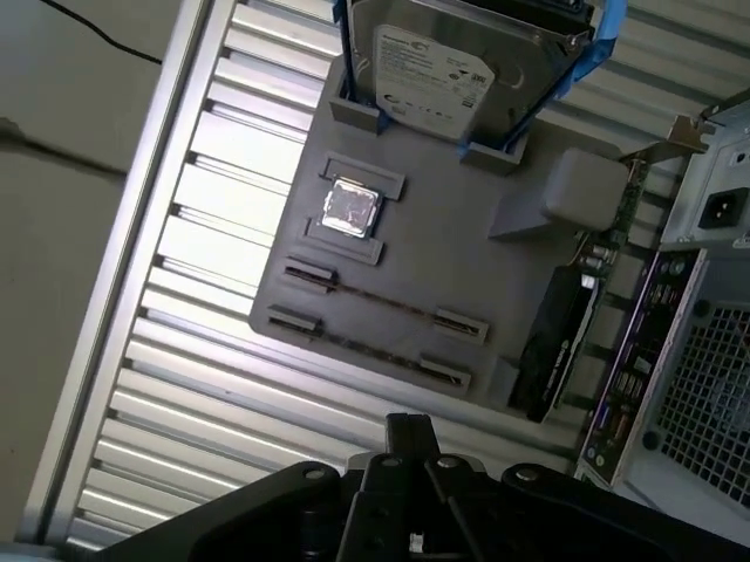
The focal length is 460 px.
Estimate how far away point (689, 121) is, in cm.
20.4
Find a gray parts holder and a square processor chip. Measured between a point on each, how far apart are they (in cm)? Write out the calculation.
Gray parts holder: at (425, 310), depth ≈ 32.7 cm
Square processor chip: at (349, 207), depth ≈ 31.4 cm
Offset across the image ≈ 8.8 cm
Depth offset = 32.7 - 31.4 = 1.3 cm
Straight-line distance = sqrt(offset across the image^2 + depth offset^2) = sqrt(8.8^2 + 1.3^2) = 8.9 cm
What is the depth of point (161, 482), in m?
0.343
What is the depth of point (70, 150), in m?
1.111
